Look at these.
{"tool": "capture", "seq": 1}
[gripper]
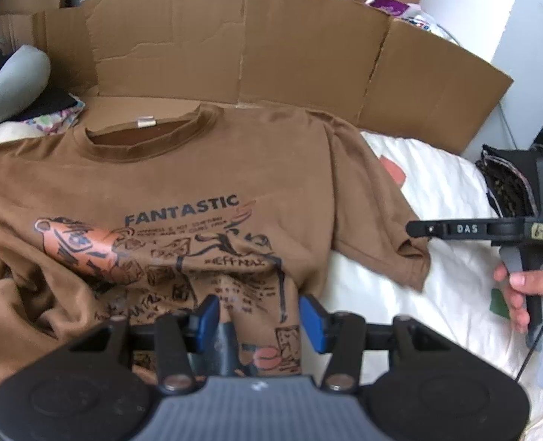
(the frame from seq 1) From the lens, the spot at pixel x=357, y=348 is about 7.5 centimetres away.
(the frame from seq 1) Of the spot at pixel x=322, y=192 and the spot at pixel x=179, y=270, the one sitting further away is the spot at pixel x=322, y=192.
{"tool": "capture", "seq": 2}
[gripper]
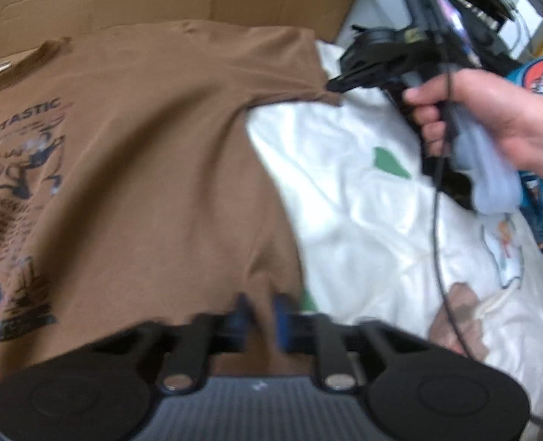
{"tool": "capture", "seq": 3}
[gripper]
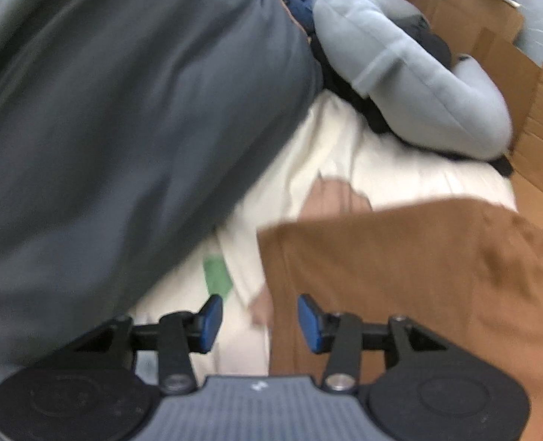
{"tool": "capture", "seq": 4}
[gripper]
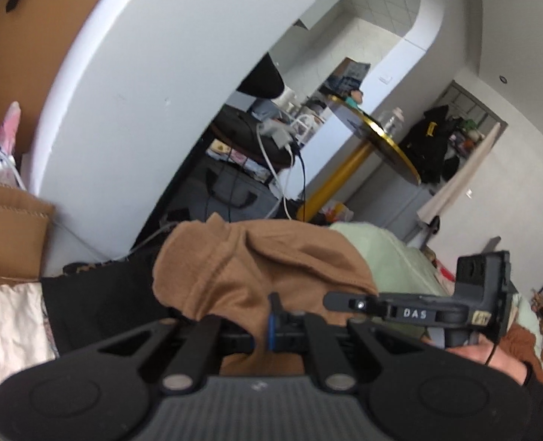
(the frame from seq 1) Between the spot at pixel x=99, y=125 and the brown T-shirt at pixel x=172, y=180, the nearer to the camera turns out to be the brown T-shirt at pixel x=172, y=180.
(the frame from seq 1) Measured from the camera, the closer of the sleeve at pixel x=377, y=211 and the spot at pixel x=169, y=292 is the spot at pixel x=169, y=292.
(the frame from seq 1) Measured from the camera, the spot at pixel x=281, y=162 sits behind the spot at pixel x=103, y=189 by 6.4 centimetres.
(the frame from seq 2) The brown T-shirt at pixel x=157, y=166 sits 17.8 centimetres from the camera.
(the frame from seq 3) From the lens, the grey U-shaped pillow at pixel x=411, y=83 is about 19.8 centimetres away.
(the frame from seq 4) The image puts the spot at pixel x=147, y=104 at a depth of 35.9 centimetres.
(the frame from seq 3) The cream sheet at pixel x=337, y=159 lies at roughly 25.8 centimetres from the camera.
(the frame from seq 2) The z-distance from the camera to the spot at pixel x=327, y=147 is 22.9 centimetres.
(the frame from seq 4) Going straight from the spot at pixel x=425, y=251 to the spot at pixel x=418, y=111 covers 132.5 centimetres.
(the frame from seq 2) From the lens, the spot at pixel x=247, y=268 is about 15.2 centimetres away.
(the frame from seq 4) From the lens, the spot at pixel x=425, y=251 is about 201.1 centimetres away.
